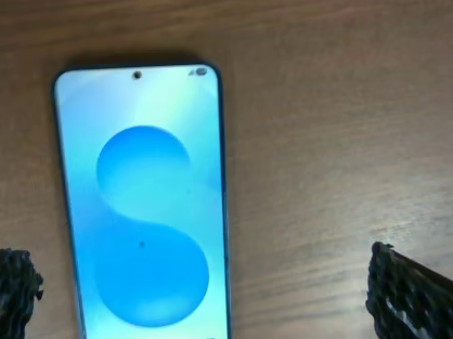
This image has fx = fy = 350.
Where is the phone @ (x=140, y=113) relative to my fingertips, in my own frame?
Answer:
Left by 0.029 metres, then up by 0.014 metres, then forward by 0.080 metres.
